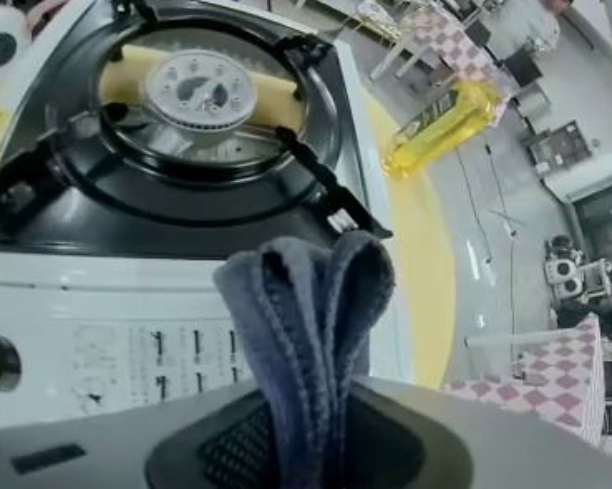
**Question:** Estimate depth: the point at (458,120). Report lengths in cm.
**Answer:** Roughly 22.2 cm.

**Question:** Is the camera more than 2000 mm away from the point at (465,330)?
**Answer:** Nope.

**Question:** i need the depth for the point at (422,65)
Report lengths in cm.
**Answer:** Roughly 241.2 cm.

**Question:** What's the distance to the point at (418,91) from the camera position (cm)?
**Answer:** Roughly 209.9 cm.

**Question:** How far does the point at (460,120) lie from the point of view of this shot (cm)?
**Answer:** Roughly 22.1 cm.

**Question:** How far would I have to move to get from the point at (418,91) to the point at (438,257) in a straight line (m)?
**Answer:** Roughly 2.513 m.

